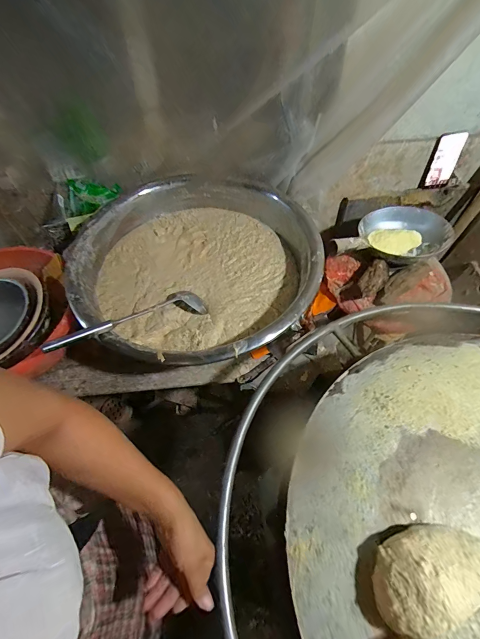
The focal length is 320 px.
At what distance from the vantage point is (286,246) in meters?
0.920

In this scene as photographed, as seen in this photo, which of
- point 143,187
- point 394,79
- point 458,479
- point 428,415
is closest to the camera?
point 458,479

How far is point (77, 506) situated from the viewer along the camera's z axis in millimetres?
501

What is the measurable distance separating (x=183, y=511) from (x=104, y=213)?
78.1 cm

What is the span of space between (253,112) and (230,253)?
359 millimetres

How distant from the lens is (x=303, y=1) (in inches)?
25.68

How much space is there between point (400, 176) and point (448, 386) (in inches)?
28.19

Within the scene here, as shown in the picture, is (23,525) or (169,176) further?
(169,176)

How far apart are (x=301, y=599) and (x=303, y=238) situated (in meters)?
0.737

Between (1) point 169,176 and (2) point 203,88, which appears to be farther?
(1) point 169,176

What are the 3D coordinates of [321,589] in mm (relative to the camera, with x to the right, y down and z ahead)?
(102, 339, 400)

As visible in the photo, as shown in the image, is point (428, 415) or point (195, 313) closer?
point (428, 415)

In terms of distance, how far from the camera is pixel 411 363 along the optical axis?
21.95 inches

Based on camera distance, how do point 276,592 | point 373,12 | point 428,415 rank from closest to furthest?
point 428,415
point 373,12
point 276,592

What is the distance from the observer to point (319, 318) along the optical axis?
33.32 inches

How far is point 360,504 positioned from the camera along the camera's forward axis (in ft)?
1.465

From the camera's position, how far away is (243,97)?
0.790 m

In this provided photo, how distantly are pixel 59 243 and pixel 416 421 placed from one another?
1022 mm

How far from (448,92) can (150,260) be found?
2.830 ft

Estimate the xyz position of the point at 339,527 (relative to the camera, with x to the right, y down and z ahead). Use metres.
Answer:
(0.134, 0.282, 0.432)

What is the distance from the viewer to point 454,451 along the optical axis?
1.562 feet

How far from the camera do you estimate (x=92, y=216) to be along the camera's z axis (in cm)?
88.6

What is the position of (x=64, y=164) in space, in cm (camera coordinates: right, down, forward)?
(-55.7, -49.2, 101.6)
